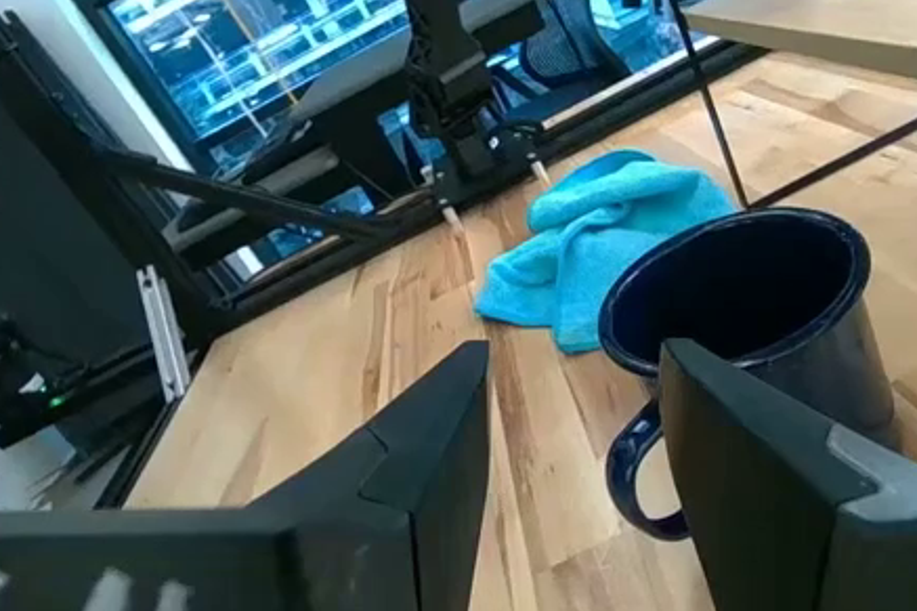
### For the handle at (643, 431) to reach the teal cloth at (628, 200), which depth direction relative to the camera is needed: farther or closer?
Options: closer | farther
farther

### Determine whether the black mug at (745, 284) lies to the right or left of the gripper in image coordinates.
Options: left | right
right

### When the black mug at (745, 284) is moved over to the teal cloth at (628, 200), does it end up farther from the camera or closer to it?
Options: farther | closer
farther

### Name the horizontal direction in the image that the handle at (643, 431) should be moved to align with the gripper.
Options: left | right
left

